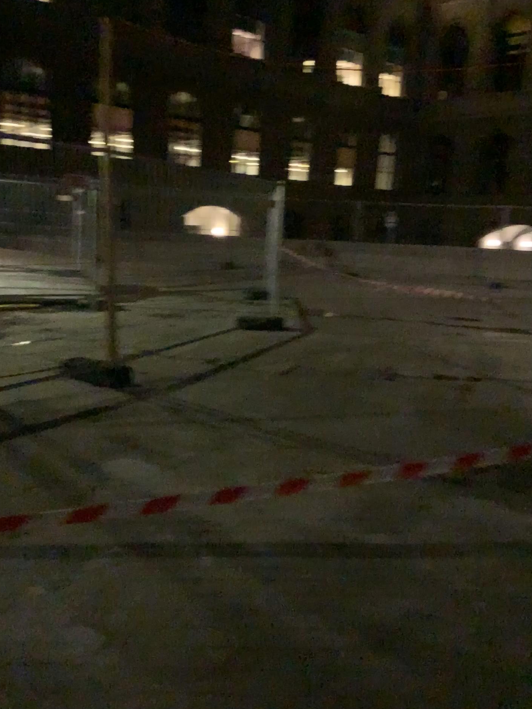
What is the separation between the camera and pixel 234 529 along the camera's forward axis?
2809 mm

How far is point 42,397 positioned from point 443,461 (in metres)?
2.92

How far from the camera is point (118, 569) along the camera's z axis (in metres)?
2.44

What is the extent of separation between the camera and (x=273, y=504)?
3112 millimetres

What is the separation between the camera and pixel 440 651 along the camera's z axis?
2.05 meters

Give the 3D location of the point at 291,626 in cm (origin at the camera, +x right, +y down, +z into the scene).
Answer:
(9, 96, 214)

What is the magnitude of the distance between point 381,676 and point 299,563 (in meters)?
0.68

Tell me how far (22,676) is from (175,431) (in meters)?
2.21

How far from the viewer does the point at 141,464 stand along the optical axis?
137 inches

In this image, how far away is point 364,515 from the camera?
9.92 feet

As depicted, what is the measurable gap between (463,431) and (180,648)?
9.40 ft

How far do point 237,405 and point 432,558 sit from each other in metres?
2.23

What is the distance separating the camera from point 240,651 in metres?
2.01

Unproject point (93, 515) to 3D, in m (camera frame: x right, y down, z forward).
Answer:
(-0.82, 0.77, 2.88)

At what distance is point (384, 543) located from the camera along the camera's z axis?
9.01 feet

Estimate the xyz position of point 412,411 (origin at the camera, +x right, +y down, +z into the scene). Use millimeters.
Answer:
(1118, 436, 4601)

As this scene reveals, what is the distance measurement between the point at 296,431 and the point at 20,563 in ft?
6.82

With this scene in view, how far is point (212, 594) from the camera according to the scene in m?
2.30
